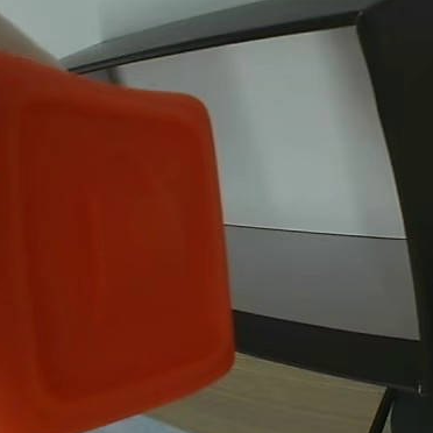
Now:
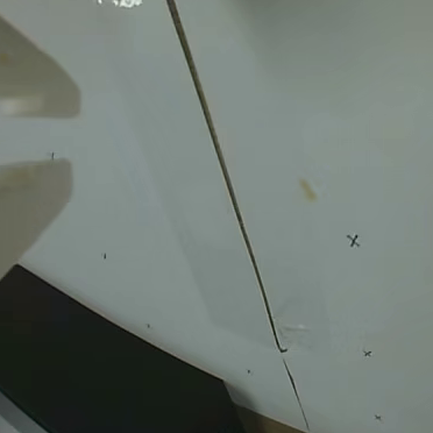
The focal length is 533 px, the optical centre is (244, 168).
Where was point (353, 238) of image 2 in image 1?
out of view
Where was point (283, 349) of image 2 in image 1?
out of view
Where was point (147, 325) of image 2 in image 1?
out of view
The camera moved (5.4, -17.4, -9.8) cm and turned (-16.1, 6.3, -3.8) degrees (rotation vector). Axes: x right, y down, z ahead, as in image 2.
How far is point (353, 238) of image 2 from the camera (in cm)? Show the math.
Same point in image 1: out of view, so can't triangulate
Depth by eye ~ 11.3 cm
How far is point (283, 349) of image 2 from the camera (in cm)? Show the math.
Same point in image 1: out of view, so can't triangulate
Depth by eye ~ 16.4 cm
